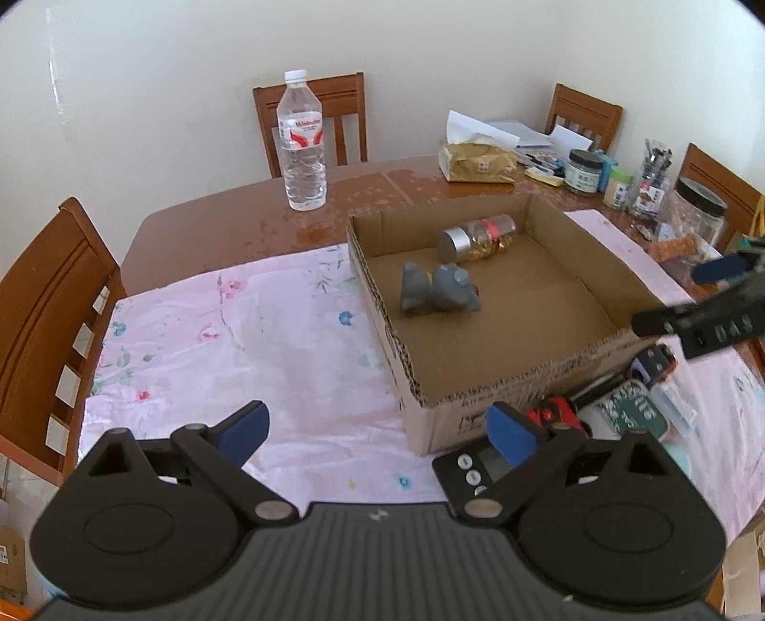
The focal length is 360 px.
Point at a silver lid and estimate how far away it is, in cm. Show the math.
Position in the image: (456, 245)
Edges: (437, 245), (470, 244)
Apparent span = √((470 − 437)² + (245 − 244)²) = 33 px
Actual span ≈ 3.6 cm
Distance = focal length × actual span / apparent span = 360 × 3.6 / 33 = 39.3 cm
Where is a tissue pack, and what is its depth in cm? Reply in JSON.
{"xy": [478, 162], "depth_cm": 55.7}
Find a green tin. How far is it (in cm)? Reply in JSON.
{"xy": [630, 406], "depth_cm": 21.7}
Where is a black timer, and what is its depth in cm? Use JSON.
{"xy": [471, 472], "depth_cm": 22.8}
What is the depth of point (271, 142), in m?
1.054
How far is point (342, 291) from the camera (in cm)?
38.1
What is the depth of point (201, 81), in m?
0.868
